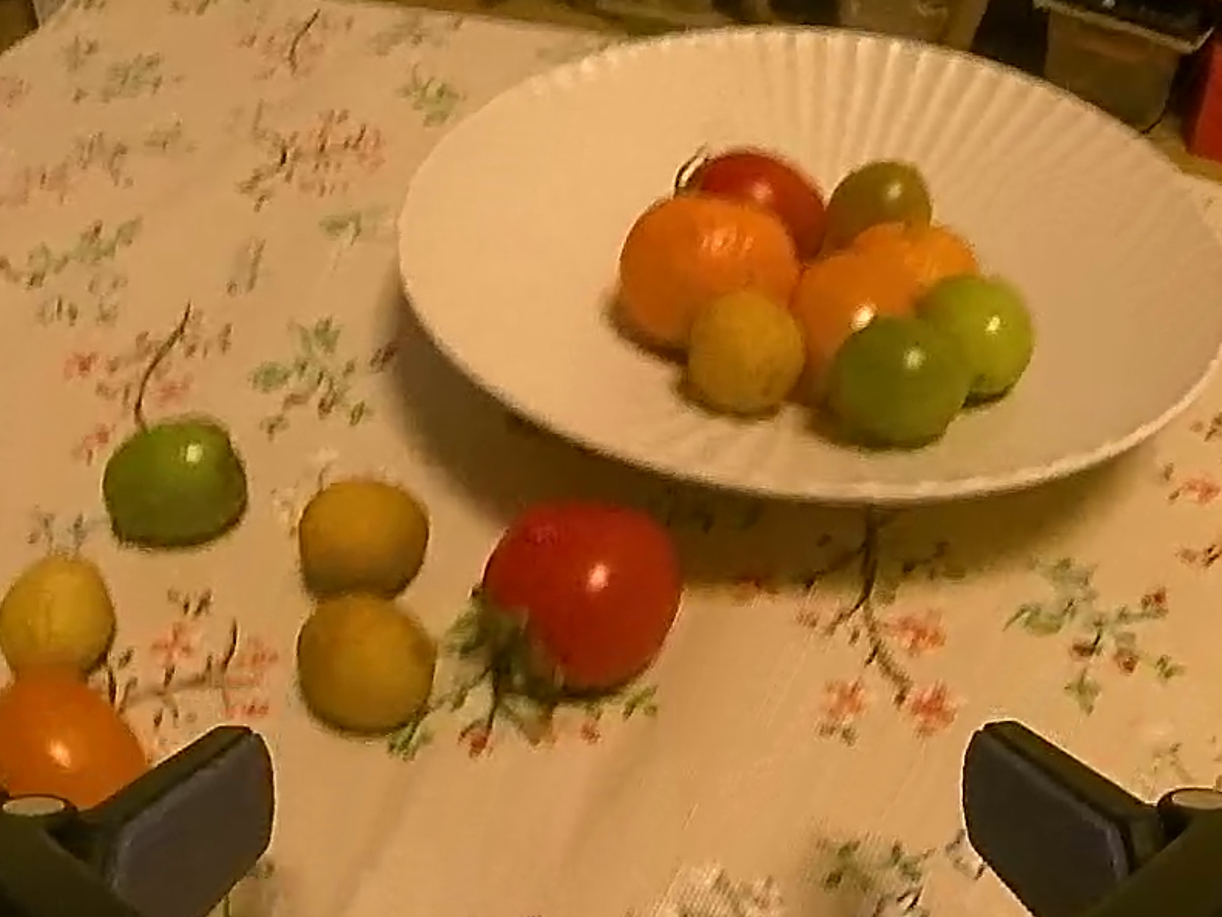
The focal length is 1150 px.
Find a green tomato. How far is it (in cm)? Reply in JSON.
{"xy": [982, 317], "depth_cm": 24.4}
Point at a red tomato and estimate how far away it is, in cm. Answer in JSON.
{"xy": [579, 581], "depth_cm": 20.9}
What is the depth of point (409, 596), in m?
0.245
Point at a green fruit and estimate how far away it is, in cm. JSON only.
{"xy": [176, 483], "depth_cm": 24.7}
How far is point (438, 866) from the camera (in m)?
0.197
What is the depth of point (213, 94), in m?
0.426
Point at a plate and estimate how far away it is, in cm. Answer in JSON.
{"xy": [528, 198], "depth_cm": 31.2}
